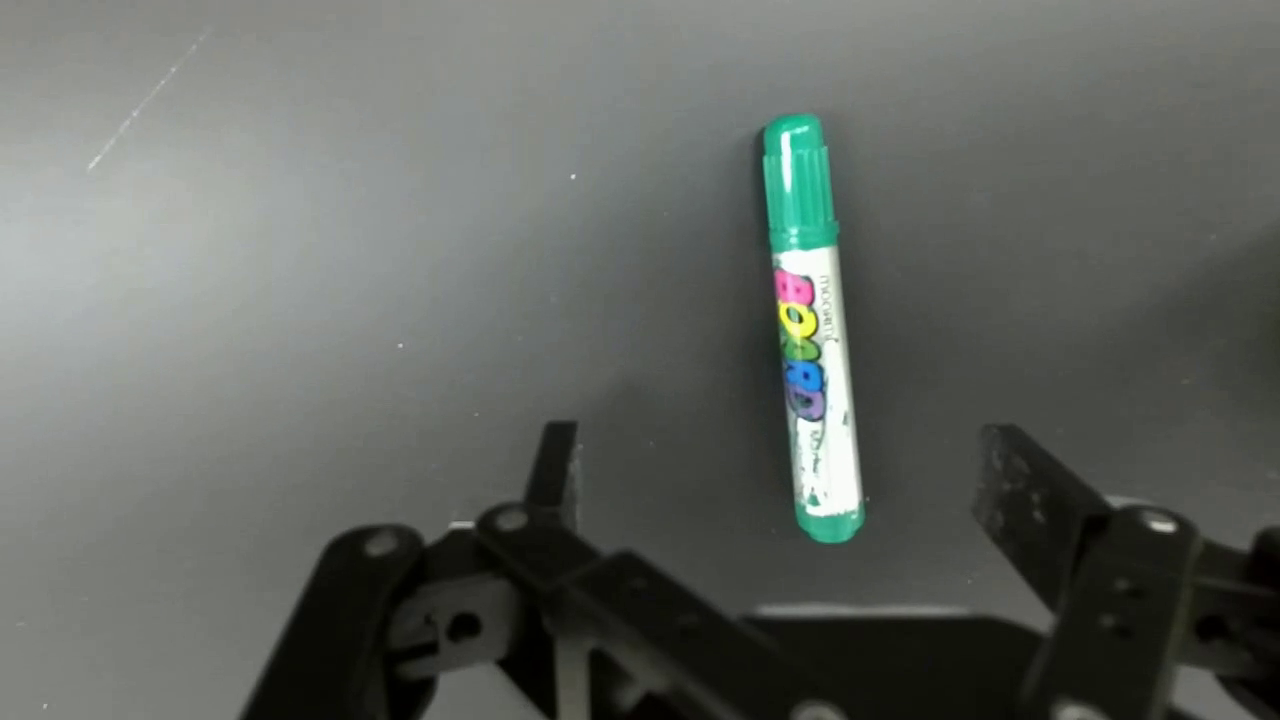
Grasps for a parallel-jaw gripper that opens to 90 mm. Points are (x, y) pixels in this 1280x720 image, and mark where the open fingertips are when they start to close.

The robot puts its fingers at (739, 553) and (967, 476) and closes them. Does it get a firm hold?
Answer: No

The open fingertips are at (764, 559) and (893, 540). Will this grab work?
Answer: No

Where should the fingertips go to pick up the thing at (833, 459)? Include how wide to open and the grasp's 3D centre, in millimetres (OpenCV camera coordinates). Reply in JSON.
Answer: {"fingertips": [[737, 346], [878, 325]], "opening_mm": 40, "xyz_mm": [46, -8, 208]}

